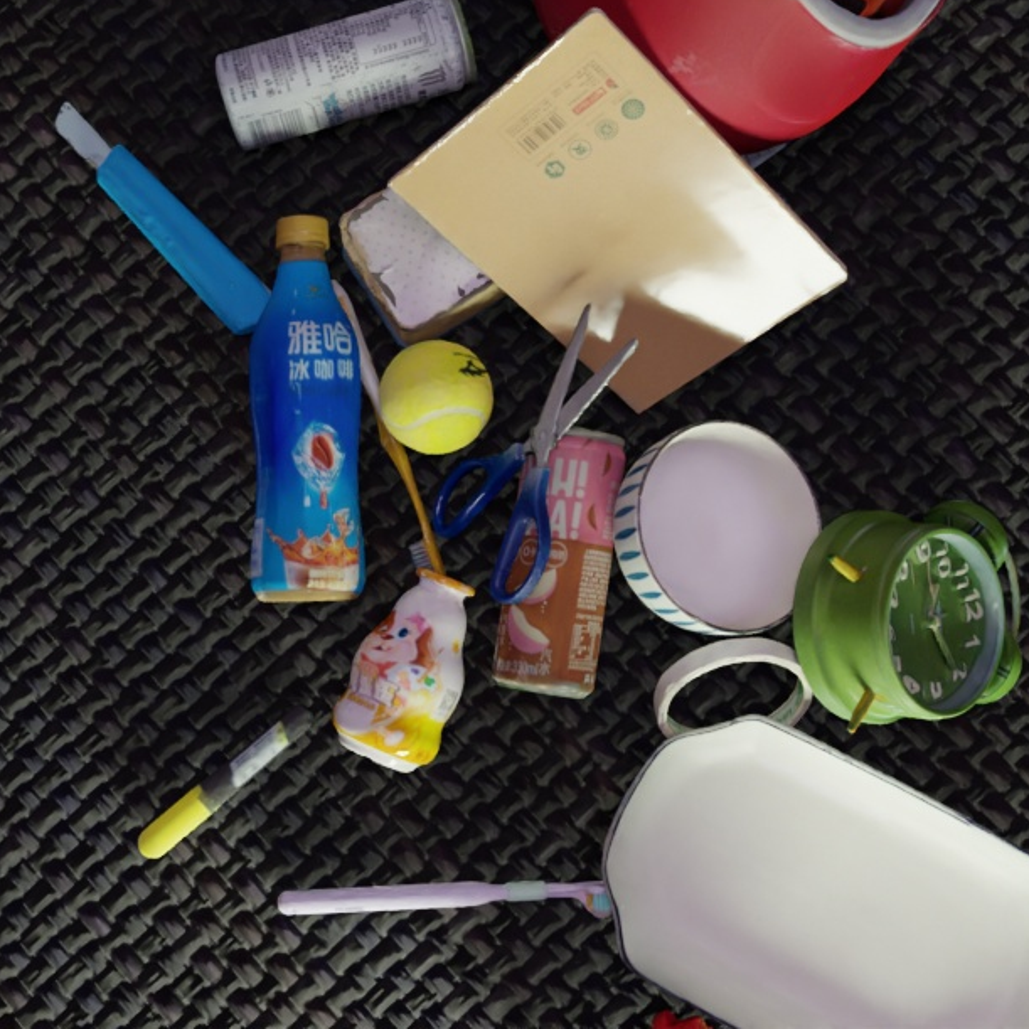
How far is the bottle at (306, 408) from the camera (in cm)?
88.0
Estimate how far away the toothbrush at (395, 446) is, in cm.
90.3
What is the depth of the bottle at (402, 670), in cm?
86.3
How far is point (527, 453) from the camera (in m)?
0.847
